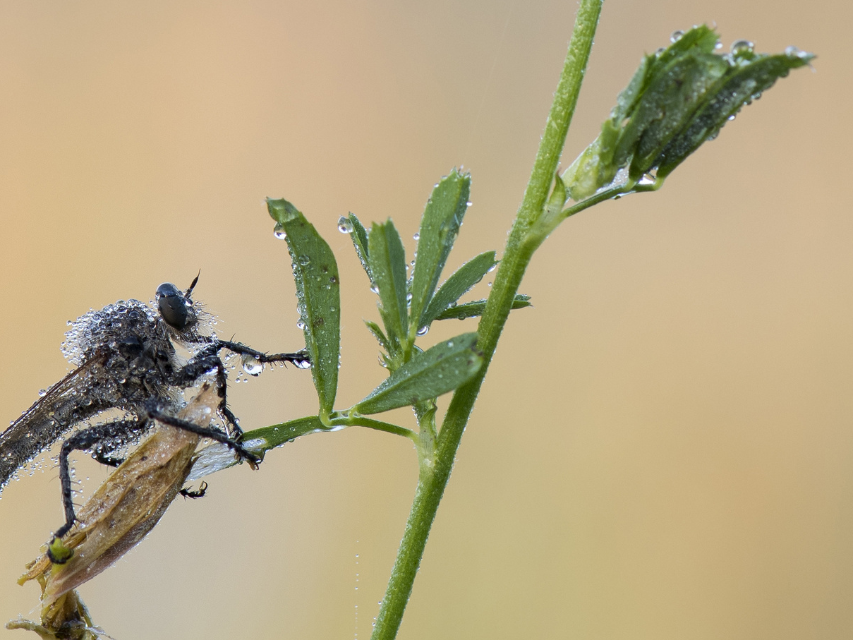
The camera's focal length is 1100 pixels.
[request] The point at (173, 320) or the green leaf at (675, 109), which one's closer?
[reply] The green leaf at (675, 109)
[request] For this image, determine the depth of the leaf cluster at (394, 302). Use millimeters. A rough figure will do.
[reply] 55 millimeters
[request] Work out how far the brown seed husk at (128, 499) is from the camera's viewpoint. Use millimeters. A rough figure will do.
[reply] 58 millimeters
[request] Please estimate how far the brown seed husk at (128, 499) lies from the point at (398, 300). Use millimeters. A rough figure will do.
[reply] 18 millimeters
[request] Which lies at the greater depth: the point at (94, 394) or the point at (657, 128)?
[reply] The point at (94, 394)
[request] Estimate how far from the lens the point at (398, 300) is. Use millimeters. A rough figure will do.
[reply] 55 millimeters
